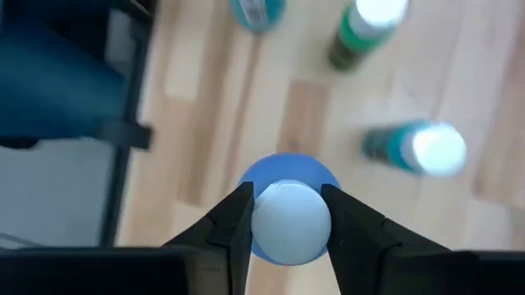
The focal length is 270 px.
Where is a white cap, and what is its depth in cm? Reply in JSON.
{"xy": [435, 147], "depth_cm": 14.4}
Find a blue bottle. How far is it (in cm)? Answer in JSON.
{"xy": [257, 12], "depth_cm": 21.4}
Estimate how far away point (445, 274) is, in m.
0.042
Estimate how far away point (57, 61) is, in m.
0.478
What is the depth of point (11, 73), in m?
0.451
